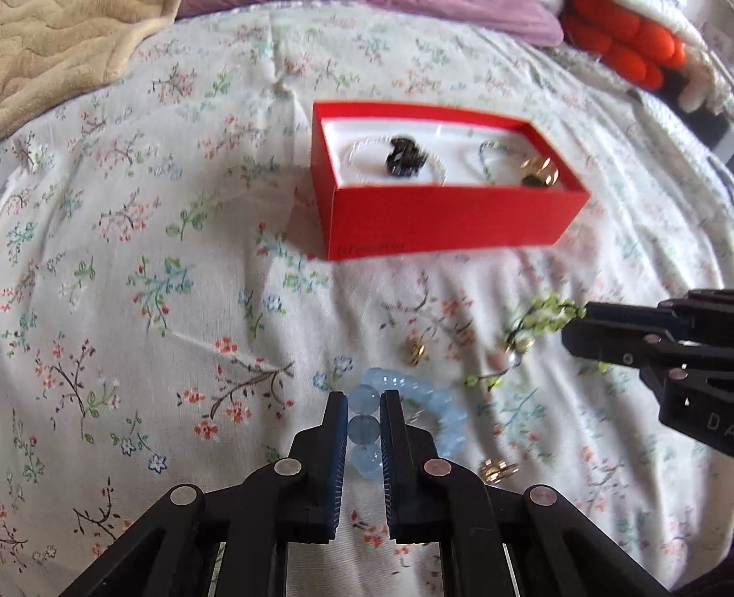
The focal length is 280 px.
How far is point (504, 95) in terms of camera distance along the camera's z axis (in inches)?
13.35

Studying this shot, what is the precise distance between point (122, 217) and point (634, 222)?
0.479 m

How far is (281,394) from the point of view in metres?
0.155

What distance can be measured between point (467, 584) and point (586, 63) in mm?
862

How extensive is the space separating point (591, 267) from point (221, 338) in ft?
0.878

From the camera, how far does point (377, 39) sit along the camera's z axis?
1.041 feet

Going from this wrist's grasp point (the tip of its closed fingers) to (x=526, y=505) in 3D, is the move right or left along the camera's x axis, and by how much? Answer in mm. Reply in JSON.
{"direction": "right", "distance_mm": 38}

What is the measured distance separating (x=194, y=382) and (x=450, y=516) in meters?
0.138

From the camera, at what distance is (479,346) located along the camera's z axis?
18.7 cm

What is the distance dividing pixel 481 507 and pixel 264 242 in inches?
6.87

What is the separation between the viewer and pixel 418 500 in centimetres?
6.7

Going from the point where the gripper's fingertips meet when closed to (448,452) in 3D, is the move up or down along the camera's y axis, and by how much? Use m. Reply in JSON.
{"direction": "down", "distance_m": 0.035}

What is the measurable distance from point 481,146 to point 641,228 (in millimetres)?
223

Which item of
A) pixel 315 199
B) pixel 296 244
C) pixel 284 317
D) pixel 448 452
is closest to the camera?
pixel 448 452

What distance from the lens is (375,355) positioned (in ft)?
0.578

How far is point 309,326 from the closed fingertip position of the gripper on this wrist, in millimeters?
60

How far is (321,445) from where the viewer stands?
90mm

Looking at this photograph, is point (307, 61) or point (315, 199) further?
point (307, 61)

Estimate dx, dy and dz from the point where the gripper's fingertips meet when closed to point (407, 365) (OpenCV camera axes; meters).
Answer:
(0.021, -0.004, 0.046)

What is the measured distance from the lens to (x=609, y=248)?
24.0cm

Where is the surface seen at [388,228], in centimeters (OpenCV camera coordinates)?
(1.1, -4.5, 18.4)

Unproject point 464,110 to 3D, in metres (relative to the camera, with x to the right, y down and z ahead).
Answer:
(0.074, -0.151, 0.217)

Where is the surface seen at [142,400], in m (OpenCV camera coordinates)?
(-0.116, 0.047, 0.140)

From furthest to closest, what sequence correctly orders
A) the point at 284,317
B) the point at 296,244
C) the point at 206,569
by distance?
1. the point at 296,244
2. the point at 284,317
3. the point at 206,569

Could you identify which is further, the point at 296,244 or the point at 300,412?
the point at 296,244

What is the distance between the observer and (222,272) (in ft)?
0.588

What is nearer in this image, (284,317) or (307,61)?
(284,317)
